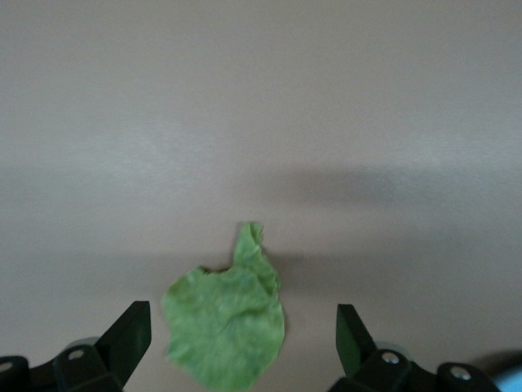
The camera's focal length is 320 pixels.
the green lettuce leaf located at 225,318 horizontal side vs hand - left
gripper approach offset of the green lettuce leaf located at 225,318 - 101 millimetres
